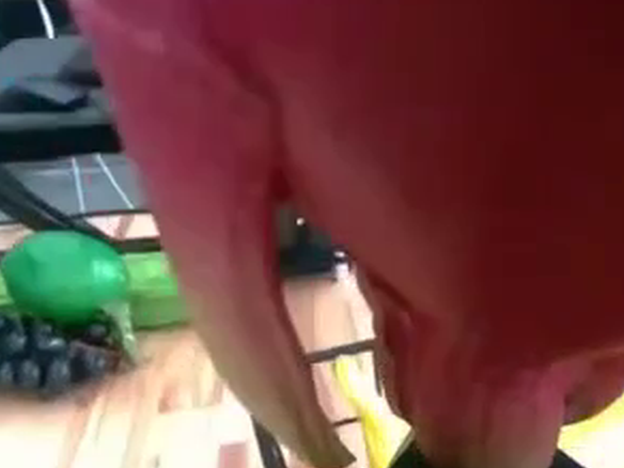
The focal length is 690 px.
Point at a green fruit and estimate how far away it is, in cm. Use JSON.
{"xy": [65, 270], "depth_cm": 46.6}
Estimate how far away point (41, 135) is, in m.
0.843
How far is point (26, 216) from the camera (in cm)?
56.2
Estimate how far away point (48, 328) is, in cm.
47.5
